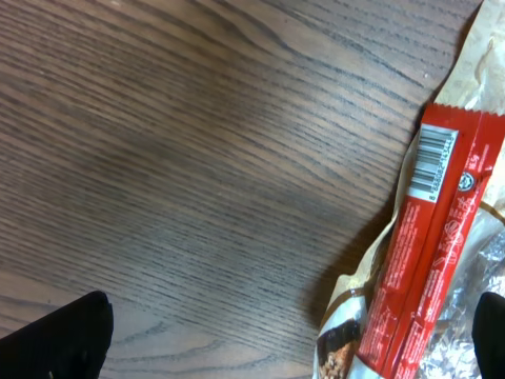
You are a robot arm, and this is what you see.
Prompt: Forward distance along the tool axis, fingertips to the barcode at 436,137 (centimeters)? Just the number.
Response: 7.4

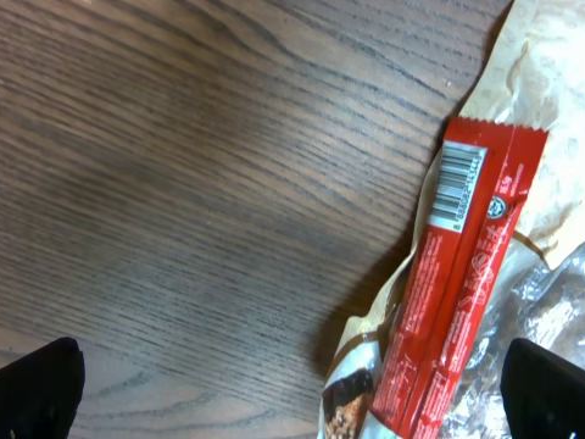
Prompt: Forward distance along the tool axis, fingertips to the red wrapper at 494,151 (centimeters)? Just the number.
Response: 6.9

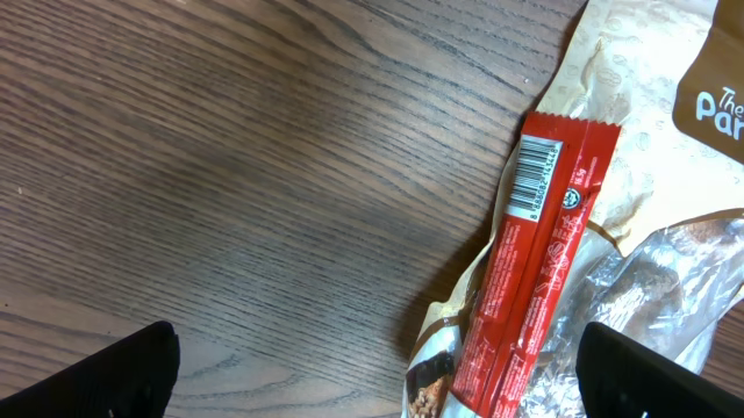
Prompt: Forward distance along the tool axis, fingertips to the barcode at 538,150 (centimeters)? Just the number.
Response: 7.3

